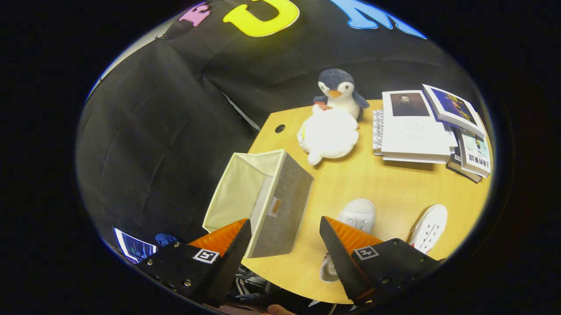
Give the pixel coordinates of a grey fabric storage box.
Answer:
(280, 201)

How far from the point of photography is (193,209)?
2.752ft

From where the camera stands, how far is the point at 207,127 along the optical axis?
0.88 metres

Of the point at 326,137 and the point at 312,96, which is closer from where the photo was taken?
the point at 326,137

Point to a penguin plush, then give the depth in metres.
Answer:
[339, 92], 0.314 metres

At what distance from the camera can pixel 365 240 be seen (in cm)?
8.3

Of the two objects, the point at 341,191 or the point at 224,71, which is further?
the point at 224,71

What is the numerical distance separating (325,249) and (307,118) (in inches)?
22.46

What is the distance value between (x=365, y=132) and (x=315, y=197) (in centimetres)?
28.0

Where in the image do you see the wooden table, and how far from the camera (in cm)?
(386, 187), 28.2 cm

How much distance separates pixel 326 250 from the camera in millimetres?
275

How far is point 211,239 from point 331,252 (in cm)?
10.2

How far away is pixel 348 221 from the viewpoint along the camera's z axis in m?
0.26

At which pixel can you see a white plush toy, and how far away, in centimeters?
[328,135], 34.1 centimeters

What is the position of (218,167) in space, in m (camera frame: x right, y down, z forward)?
(-0.495, 0.040, 0.983)

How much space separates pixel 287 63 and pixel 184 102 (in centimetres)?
71.9

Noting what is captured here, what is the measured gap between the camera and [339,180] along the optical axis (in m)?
0.36

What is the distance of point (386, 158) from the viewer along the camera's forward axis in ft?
0.90

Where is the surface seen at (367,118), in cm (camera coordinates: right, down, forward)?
(28.8, -17.8, 42.2)

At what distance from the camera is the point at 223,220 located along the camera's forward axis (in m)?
0.35
